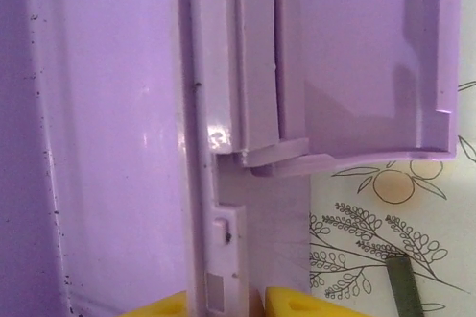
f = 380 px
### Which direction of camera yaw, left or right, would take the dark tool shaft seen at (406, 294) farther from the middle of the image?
left

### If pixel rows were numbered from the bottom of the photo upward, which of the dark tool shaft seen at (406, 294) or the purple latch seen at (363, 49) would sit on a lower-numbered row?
the dark tool shaft

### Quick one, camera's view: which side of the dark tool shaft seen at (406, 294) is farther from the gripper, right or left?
right

